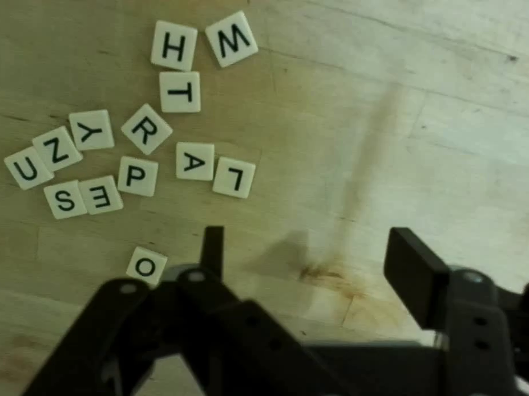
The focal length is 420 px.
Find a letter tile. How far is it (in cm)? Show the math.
Position in the image: (138, 176)
Edges: (118, 173), (156, 180)
Size in the image = sqrt((156 - 118)^2 + (180 - 173)^2) = 39 px
True size: about 1.9 cm
Depth = focal length * true size / size in the image = 420 * 1.9 / 39 = 20.5 cm
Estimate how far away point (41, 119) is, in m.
0.208
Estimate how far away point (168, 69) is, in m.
0.197
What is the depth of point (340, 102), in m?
0.202
